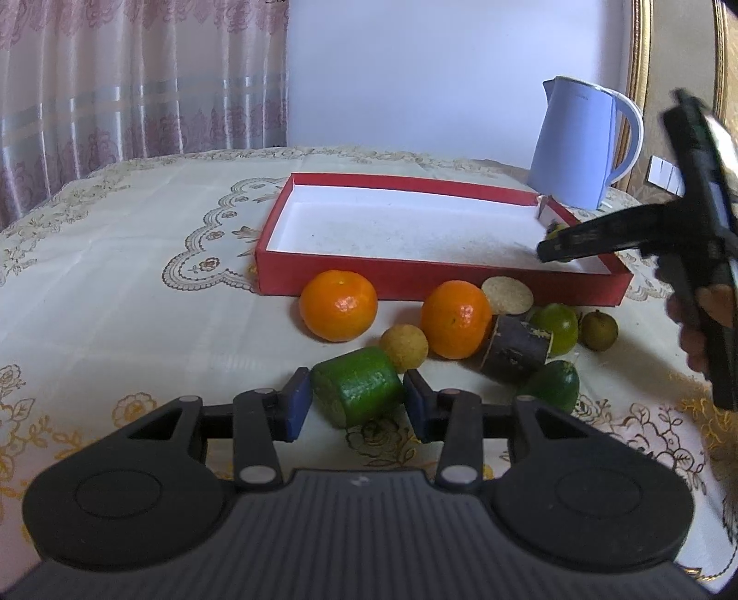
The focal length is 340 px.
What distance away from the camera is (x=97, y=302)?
0.209 meters

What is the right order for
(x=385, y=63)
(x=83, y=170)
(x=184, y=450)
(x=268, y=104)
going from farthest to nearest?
(x=268, y=104)
(x=385, y=63)
(x=83, y=170)
(x=184, y=450)

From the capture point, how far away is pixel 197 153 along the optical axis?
606 millimetres

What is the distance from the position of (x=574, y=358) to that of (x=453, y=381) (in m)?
0.097

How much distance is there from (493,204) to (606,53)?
0.974 meters

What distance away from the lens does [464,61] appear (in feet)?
3.056

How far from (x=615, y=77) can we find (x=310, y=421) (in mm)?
1283

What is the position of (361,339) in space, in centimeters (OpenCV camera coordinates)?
(0.1, 2.8, 20.5)

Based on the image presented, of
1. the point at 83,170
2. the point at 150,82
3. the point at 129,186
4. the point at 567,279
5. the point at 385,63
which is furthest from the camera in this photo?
the point at 385,63

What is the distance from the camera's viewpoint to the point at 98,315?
0.198 m

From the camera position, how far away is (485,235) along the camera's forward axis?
0.344m

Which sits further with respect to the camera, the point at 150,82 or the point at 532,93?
the point at 532,93

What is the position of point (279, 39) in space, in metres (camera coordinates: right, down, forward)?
(-0.314, -0.986, 1.052)

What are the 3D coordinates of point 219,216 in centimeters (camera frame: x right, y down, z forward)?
(-15.2, -8.3, 34.5)

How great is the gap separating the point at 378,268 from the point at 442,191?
210mm

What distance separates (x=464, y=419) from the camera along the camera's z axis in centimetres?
8.3

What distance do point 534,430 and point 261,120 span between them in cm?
140.7

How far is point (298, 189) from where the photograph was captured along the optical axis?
370 millimetres

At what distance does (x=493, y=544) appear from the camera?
4.0 cm

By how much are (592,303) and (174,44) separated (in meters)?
1.098

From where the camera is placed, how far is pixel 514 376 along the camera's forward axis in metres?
0.170

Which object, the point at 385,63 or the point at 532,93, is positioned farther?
the point at 385,63

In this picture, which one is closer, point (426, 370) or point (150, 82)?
point (426, 370)
